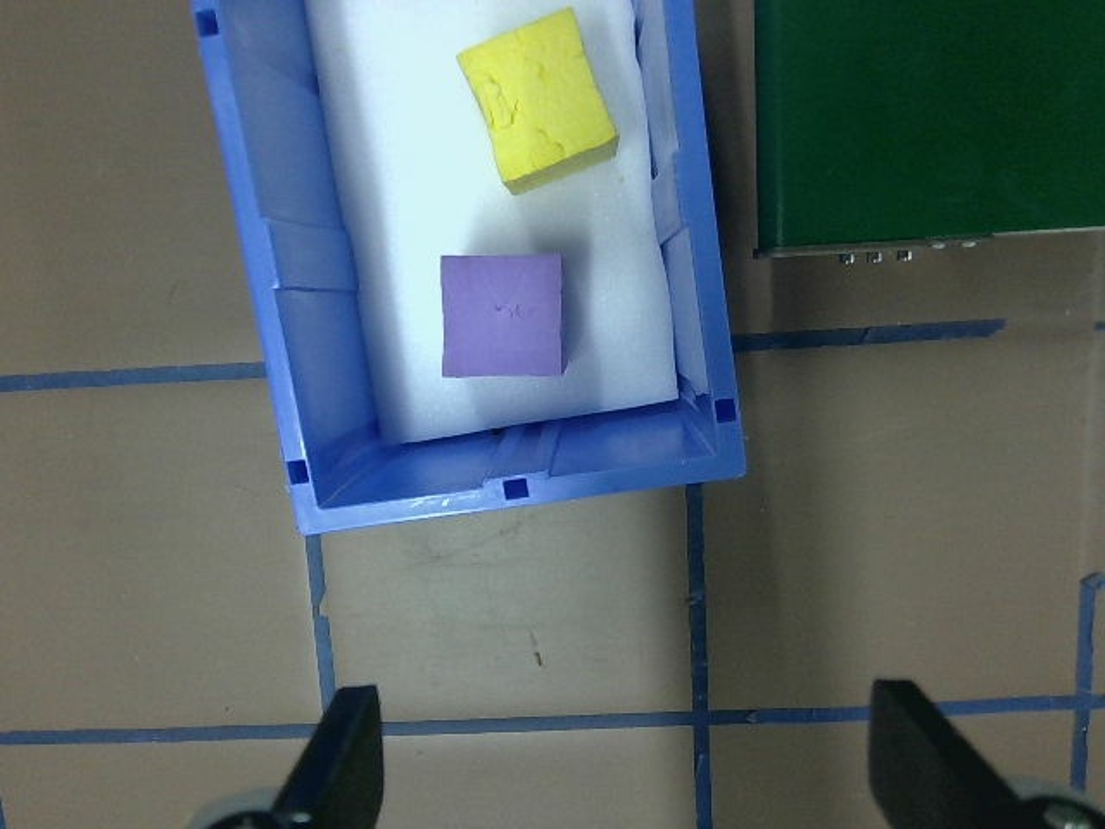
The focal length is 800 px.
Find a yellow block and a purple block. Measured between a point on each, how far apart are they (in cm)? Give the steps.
Yellow block: at (536, 99), depth ≈ 37.8 cm
Purple block: at (503, 313), depth ≈ 38.6 cm
Offset across the image ≈ 10.2 cm
Depth offset = 38.6 − 37.8 = 0.8 cm
Total distance = √(offset across the image² + depth offset²) = √(10.2² + 0.8²) = 10.2 cm
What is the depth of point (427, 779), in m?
0.536
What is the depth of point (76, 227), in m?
0.486
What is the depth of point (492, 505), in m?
0.358
